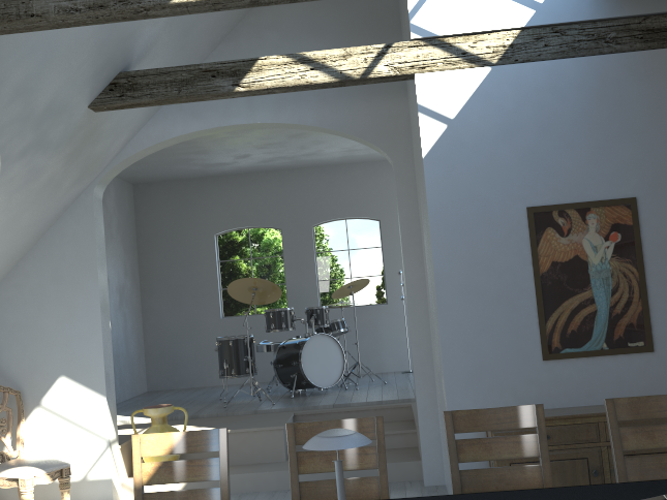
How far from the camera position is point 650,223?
20.6 feet

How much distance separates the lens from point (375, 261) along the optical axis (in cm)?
1288

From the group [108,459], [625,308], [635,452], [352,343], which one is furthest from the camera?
[352,343]

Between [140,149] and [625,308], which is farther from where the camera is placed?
[140,149]

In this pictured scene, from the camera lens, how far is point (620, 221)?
6.27 meters

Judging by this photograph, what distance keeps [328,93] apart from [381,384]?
443 cm

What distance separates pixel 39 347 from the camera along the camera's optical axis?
7.73 metres

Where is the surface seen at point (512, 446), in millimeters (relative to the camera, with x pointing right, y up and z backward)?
(830, -914, -4311)

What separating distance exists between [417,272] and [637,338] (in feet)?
6.45

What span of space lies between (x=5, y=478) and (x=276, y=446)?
7.77 ft

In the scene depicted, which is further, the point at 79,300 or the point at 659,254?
the point at 79,300

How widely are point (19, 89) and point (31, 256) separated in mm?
2578

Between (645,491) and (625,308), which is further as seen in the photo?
(625,308)

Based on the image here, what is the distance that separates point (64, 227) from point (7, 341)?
1077 millimetres

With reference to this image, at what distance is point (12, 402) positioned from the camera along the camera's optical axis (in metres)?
7.73

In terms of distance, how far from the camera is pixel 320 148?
11343 millimetres

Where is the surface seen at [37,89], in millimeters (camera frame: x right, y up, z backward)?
(-1866, 1014, -5712)

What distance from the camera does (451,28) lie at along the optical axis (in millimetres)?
6404

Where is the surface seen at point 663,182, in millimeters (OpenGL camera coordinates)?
(2238, 461, -6277)

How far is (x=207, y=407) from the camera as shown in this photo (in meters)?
10.1

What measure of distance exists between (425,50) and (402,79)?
0.27 m

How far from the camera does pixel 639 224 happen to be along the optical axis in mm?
6269

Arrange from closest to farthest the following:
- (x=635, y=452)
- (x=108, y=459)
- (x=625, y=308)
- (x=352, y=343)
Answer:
(x=635, y=452)
(x=625, y=308)
(x=108, y=459)
(x=352, y=343)
